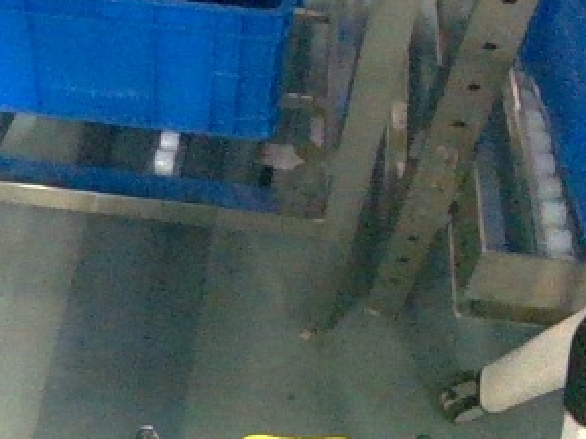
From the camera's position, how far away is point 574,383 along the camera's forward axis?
2.246ft

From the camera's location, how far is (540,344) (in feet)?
2.778

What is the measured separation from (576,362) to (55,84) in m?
0.641

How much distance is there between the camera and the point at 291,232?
94.8 centimetres

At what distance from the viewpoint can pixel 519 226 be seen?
88.7 centimetres

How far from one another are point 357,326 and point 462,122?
41.9 cm

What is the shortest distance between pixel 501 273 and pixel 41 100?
0.564m

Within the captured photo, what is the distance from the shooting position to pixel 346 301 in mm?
1197

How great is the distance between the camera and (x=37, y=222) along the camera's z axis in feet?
4.002

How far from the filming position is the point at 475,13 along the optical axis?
73.5 cm

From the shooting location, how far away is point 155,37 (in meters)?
0.902

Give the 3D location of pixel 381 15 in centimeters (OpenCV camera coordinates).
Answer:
(7.2, -16.9, 69.9)

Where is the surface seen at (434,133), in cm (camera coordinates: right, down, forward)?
(14.2, -8.7, 85.7)

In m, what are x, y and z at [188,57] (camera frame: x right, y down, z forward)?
(-0.119, -0.181, 0.920)

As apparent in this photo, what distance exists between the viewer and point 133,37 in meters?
0.903

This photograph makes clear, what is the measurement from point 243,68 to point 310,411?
0.461m

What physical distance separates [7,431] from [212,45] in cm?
55.8
